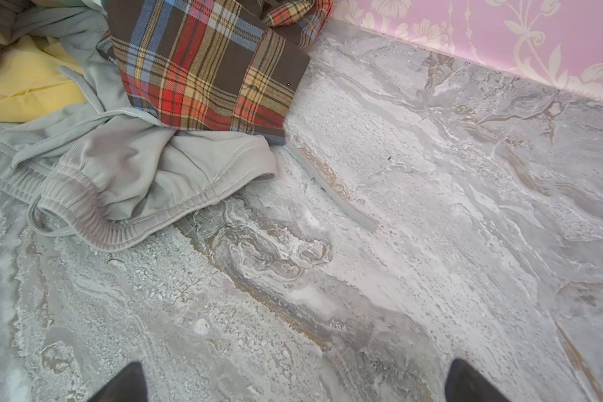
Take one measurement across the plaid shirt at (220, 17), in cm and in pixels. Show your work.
Physical size ~ 20.9 cm
Edges: (106, 1), (317, 32)
Size in pixels = sqrt((317 - 106)**2 + (32 - 1)**2) = 213 px
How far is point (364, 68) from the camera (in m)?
0.390
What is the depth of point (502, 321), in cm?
23.7
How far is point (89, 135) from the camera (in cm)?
25.3
